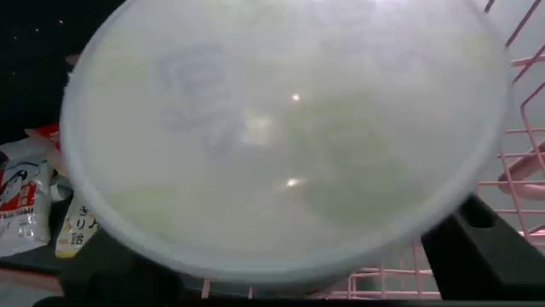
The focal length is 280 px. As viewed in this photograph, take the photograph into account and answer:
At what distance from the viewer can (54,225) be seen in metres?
0.49

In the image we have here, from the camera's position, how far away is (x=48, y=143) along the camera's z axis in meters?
0.29

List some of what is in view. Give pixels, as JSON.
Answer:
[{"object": "white lid", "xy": [281, 128]}]

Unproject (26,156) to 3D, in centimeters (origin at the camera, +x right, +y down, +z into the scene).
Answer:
(-46.4, 0.6, 53.5)

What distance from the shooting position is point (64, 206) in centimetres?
49.5

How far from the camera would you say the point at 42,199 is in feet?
1.59

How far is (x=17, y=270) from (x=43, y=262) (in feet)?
0.19

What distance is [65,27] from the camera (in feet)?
0.96

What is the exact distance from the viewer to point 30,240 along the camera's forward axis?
469mm

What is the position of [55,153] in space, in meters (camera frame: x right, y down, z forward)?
(-0.228, -0.001, 0.298)

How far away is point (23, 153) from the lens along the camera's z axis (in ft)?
1.77

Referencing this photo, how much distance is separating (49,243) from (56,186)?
0.314ft

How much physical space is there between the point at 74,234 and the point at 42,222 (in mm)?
101

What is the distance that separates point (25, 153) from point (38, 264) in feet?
0.72

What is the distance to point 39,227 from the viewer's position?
47.2 centimetres
